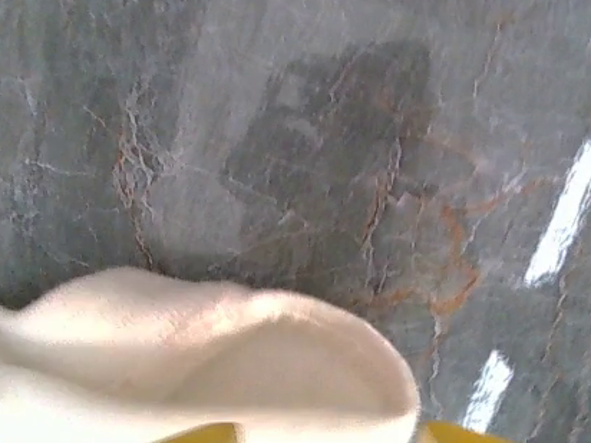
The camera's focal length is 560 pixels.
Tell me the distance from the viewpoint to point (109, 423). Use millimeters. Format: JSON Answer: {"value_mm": 131}
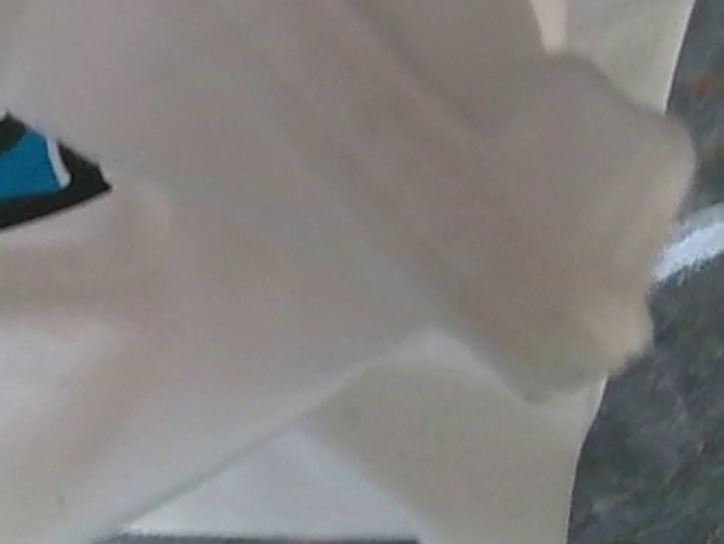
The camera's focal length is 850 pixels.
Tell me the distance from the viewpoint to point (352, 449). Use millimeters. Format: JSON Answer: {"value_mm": 165}
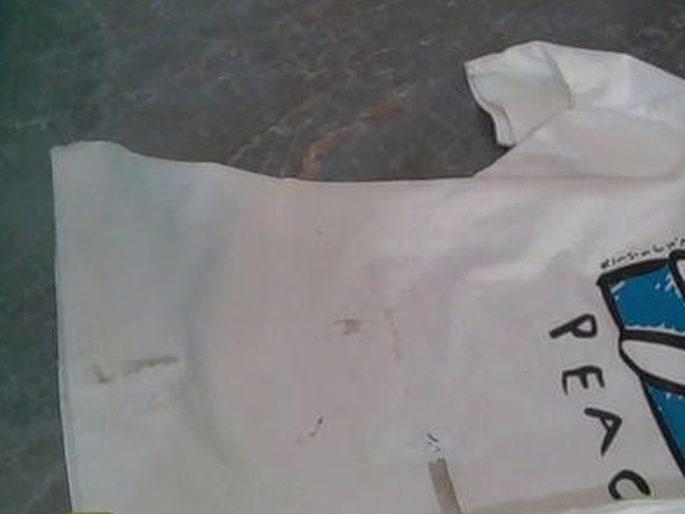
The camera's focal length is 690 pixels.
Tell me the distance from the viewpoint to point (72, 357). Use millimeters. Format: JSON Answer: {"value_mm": 376}
